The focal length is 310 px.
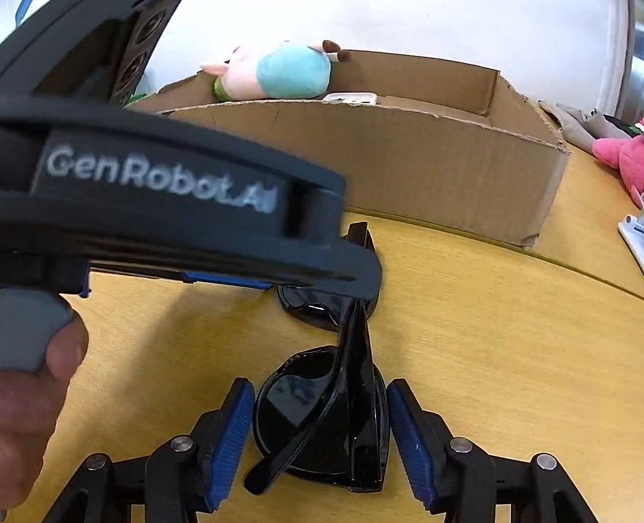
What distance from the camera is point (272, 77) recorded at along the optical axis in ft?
1.25

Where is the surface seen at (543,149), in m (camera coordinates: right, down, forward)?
(0.119, -0.066, 0.126)

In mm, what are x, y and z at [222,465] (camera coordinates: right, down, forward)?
(-27, 54, 65)

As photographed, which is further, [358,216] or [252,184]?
[358,216]

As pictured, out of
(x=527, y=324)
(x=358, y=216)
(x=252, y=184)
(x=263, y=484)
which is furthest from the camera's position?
(x=358, y=216)

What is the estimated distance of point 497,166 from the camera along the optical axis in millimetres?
146

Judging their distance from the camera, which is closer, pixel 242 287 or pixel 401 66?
pixel 242 287

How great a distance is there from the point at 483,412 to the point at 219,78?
0.53 meters

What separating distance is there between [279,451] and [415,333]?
0.09 m

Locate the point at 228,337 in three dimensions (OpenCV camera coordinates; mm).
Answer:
(-48, 38, 147)

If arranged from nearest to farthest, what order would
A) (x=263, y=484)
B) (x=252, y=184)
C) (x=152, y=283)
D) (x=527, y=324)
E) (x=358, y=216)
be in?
(x=252, y=184) < (x=263, y=484) < (x=527, y=324) < (x=152, y=283) < (x=358, y=216)

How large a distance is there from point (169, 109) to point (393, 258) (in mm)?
390

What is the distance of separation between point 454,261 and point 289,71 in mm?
356

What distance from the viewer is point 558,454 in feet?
0.29

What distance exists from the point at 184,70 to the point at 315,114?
3.817ft

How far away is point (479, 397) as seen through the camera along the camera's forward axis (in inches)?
4.53

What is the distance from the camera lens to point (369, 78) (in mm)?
430

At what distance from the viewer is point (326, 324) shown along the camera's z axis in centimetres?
14.4

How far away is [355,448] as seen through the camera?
0.298 ft

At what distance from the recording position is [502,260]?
176mm

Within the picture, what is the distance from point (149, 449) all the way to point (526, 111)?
0.36 metres

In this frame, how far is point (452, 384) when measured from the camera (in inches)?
4.77

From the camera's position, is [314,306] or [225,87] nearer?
[314,306]
